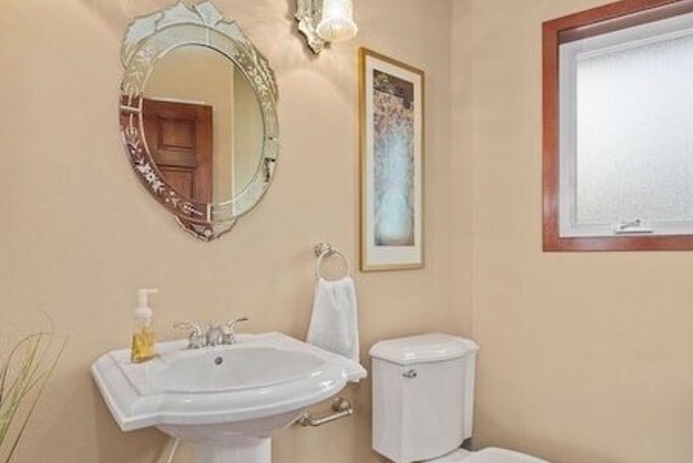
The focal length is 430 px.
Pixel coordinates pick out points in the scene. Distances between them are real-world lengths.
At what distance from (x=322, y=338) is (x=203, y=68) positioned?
93cm

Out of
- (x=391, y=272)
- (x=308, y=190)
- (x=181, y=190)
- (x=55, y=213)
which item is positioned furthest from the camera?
(x=391, y=272)

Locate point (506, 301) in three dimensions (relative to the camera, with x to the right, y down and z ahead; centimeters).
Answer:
(75, 33, 206)

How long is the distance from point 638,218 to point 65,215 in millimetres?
2048

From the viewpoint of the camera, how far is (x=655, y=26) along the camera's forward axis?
1.87 metres

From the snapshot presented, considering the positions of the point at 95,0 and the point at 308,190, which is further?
the point at 308,190

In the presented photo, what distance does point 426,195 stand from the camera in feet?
6.83

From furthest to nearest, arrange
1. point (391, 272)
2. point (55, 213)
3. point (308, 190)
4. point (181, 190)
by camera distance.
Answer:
point (391, 272) > point (308, 190) > point (181, 190) > point (55, 213)

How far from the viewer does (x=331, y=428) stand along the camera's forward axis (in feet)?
5.27

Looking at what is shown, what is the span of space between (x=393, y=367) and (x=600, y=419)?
36.3 inches

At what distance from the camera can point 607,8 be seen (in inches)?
75.3

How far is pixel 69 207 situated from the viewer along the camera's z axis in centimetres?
106

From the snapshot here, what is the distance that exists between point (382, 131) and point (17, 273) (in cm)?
138

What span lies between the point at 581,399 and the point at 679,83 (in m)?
1.31

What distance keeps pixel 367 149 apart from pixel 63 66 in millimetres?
1065

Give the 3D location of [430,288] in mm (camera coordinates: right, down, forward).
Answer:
(390, 278, 2059)

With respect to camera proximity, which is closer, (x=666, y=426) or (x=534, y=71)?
(x=666, y=426)

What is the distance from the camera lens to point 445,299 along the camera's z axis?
214 centimetres

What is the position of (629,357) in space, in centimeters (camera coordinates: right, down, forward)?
(112, 51, 175)

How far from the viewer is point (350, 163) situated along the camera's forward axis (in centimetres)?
174

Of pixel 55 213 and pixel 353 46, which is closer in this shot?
pixel 55 213

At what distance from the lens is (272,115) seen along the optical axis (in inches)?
58.4

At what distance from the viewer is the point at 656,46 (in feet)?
6.13
